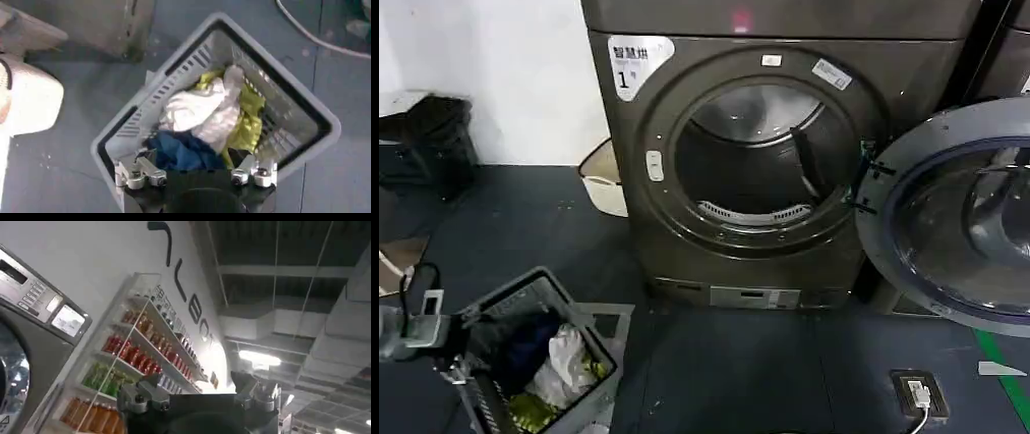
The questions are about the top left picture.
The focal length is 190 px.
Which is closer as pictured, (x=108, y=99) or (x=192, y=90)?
(x=192, y=90)

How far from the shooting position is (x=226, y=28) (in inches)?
13.20

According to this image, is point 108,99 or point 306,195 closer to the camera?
point 306,195

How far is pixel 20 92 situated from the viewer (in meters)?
0.612

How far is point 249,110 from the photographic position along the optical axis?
17.63 inches

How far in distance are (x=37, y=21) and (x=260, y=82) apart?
17.77 inches

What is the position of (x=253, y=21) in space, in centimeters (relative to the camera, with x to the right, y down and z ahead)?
(18.2, -23.7, 51.2)

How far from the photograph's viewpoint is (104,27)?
0.493m

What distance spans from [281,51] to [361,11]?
0.172 metres

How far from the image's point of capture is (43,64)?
2.801 ft

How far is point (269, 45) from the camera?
0.492 metres

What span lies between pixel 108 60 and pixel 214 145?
0.501 m

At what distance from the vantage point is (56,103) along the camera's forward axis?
2.465ft

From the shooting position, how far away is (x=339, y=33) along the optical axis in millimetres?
435

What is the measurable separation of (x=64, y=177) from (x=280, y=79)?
831 mm

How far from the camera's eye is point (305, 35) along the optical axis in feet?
1.511

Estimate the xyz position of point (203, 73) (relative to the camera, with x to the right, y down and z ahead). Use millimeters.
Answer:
(43, -85, 463)

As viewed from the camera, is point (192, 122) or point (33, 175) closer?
point (192, 122)

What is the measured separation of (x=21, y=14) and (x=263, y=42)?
1.714 ft

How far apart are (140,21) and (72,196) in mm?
686

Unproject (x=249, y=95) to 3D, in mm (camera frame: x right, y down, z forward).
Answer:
(149, -31, 449)
